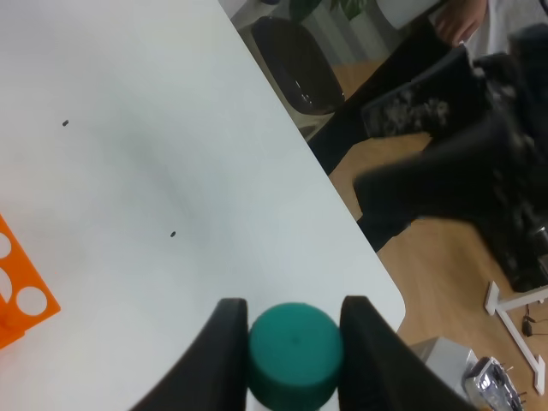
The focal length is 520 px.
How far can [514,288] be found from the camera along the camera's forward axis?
10.119ft

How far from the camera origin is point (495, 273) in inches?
114.69

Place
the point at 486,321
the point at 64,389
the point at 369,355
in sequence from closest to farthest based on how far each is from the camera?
the point at 369,355 < the point at 64,389 < the point at 486,321

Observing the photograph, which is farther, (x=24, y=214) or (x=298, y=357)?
(x=24, y=214)

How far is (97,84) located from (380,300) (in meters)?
0.366

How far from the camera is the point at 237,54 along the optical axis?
0.582 meters

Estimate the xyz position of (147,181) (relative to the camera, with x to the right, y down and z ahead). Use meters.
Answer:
(-0.102, -0.017, 0.426)

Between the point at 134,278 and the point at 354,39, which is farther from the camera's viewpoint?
the point at 354,39

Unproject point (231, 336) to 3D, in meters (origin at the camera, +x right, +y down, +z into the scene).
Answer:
(-0.007, 0.024, 0.095)

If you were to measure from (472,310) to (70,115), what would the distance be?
249.4 centimetres

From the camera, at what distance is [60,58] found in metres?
0.417

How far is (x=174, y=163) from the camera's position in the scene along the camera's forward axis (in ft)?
1.492

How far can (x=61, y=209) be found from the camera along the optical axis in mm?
365

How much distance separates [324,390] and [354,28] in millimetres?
3097

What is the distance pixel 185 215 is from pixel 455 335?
2182 millimetres

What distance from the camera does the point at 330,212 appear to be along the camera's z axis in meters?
0.582

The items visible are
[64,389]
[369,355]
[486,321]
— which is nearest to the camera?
[369,355]

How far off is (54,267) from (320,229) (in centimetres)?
28.9

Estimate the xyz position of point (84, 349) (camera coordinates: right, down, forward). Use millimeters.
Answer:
(-121, 95, 336)

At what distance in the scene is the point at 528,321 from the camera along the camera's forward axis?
10.227ft

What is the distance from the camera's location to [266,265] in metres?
0.482

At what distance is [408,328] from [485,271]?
3.084 feet

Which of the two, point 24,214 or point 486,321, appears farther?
point 486,321
